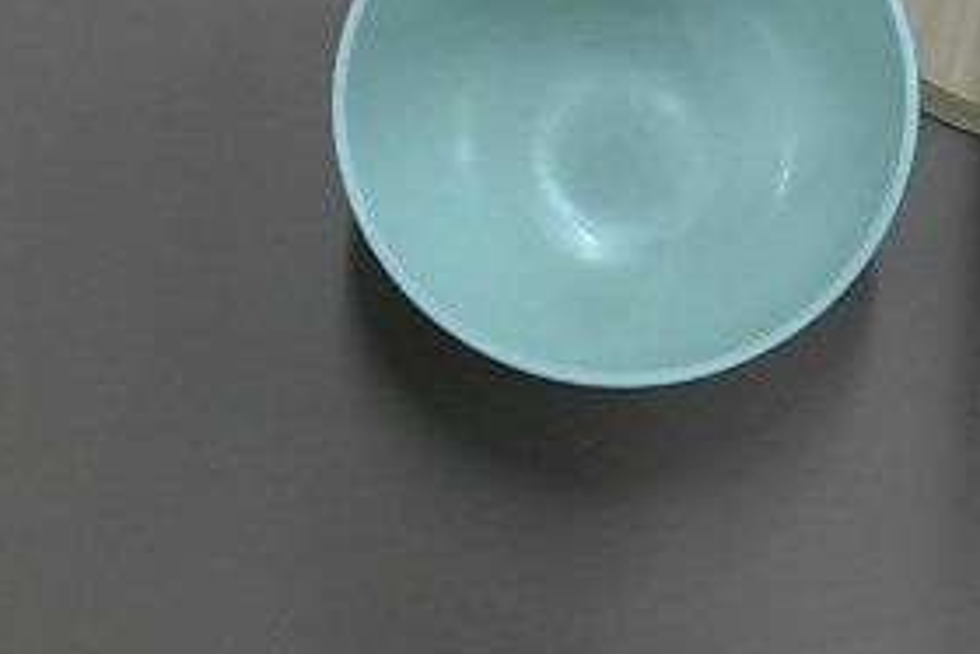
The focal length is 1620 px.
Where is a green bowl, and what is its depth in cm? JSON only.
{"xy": [624, 71], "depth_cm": 42.0}
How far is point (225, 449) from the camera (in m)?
0.41
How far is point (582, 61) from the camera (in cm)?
41.9
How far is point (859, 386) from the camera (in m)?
0.42
